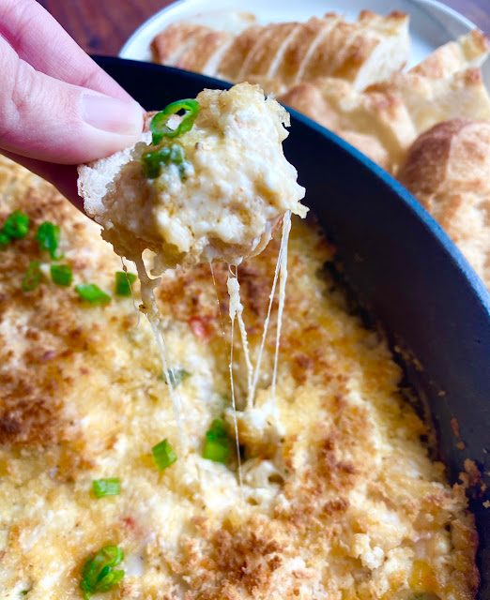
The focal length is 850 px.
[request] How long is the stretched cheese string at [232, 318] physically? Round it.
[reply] 6 centimeters.
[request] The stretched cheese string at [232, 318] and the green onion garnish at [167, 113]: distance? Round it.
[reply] Straight line: 6 centimeters.
